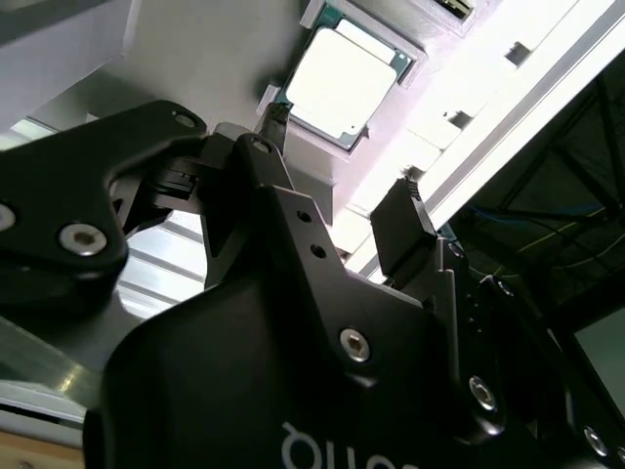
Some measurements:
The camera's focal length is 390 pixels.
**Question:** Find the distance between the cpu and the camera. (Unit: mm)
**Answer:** 179

